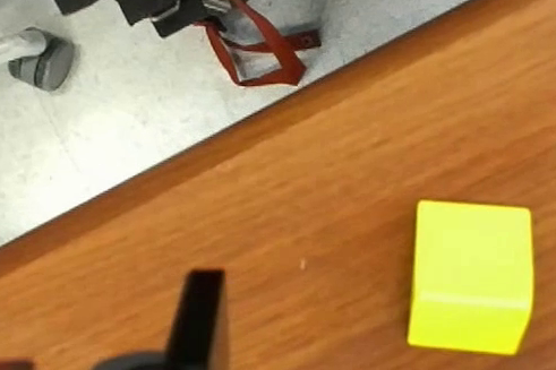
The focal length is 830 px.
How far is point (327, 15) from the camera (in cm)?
94.3
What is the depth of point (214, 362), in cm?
13.1
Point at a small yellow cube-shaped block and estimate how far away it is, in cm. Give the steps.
Position in the image: (475, 238)
Edge pixels: (467, 351), (478, 205)
Apparent span = √((478 - 467)² + (351 - 205)²) = 146 px
Actual span ≈ 3.9 cm
Distance = focal length × actual span / apparent span = 830 × 3.9 / 146 = 22.2 cm
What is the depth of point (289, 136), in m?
0.22
